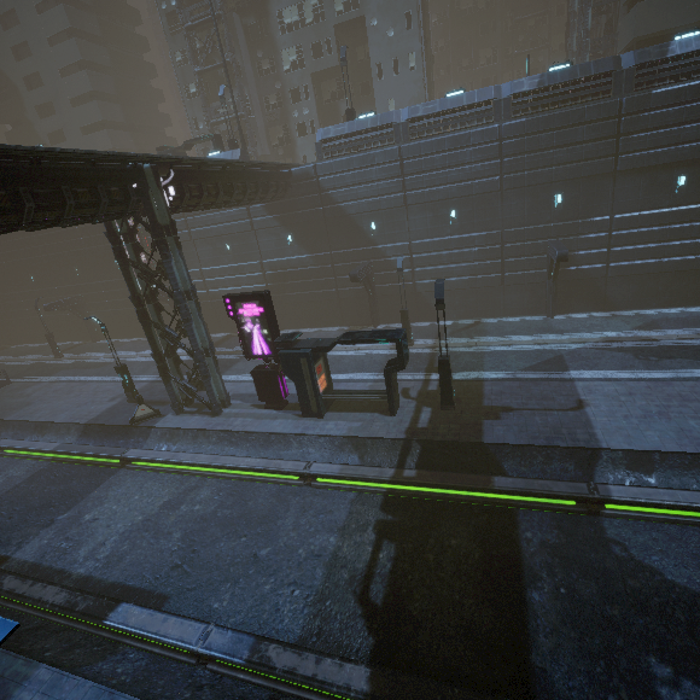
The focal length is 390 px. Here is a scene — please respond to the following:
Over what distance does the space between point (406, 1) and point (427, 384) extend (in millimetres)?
34129

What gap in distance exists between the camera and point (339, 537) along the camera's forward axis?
12932mm

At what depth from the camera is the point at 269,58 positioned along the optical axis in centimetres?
3821

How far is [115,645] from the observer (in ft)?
35.0

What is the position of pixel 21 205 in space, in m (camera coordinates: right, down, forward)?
(-9.94, -4.35, 11.74)

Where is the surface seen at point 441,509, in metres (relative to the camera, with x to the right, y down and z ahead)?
(3.15, 5.55, 13.33)

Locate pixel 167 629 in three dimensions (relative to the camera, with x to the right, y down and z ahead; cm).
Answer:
(-483, 739, 1014)

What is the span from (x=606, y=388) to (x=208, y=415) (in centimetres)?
1908

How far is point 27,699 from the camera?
8755 millimetres

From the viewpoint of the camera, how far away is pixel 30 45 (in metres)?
45.1

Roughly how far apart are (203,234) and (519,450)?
93.2ft

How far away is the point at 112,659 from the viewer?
1016cm

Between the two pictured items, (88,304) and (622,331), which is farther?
(88,304)

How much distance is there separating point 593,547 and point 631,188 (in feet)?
67.6

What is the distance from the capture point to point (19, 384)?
101 ft

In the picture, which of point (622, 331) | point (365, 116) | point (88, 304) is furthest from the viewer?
point (88, 304)

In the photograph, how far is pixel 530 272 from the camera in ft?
82.8

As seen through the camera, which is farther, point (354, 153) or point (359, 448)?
point (354, 153)

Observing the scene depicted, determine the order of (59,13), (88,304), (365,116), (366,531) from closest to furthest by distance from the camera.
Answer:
(366,531), (365,116), (88,304), (59,13)

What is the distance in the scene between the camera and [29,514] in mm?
16828

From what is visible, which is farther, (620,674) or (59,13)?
(59,13)

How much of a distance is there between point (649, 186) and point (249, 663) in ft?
93.4

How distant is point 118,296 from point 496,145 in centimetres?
3464
